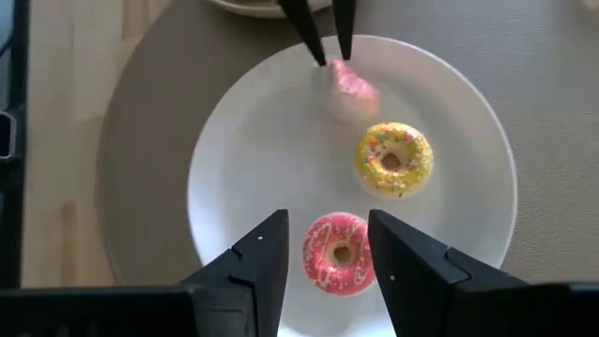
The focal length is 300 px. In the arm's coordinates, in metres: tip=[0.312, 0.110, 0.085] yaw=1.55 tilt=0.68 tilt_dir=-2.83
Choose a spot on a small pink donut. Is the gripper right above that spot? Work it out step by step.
Small pink donut: at (338, 257)
Spot straight below the gripper: (353, 233)
Gap right in the image: about -0.009 m
Gap up in the image: about -0.013 m
Image right, in the arm's axes = (cos(yaw), sin(yaw)) = (cos(1.55), sin(1.55)) = (0.021, 1.000)
Image up, in the arm's axes = (-sin(yaw), cos(yaw)) = (-1.000, 0.021)
Move = gap right * image right + gap up * image up = -0.009 * (0.021, 1.000) + (-0.013) * (-1.000, 0.021) = (0.013, -0.009) m
Goal = tip + move = (0.312, 0.110) + (0.013, -0.009) = (0.325, 0.101) m
Distance to move = sqrt(0.013^2 + (-0.009)^2) = 0.016 m
Lined up (within 0.02 m)? 0.016 < 0.02, so yes
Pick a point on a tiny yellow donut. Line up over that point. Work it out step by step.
Tiny yellow donut: at (394, 153)
Spot straight below the gripper: (353, 233)
Gap right in the image: about 0.026 m
Gap up in the image: about 0.047 m
Image right, in the arm's axes = (cos(yaw), sin(yaw)) = (cos(1.55), sin(1.55)) = (0.021, 1.000)
Image up, in the arm's axes = (-sin(yaw), cos(yaw)) = (-1.000, 0.021)
Move = gap right * image right + gap up * image up = 0.026 * (0.021, 1.000) + 0.047 * (-1.000, 0.021) = (-0.046, 0.027) m
Goal = tip + move = (0.312, 0.110) + (-0.046, 0.027) = (0.266, 0.137) m
Distance to move = sqrt((-0.046)^2 + 0.027^2) = 0.053 m
Lined up before moving (within 0.02 m)? 0.053 >= 0.02, so no
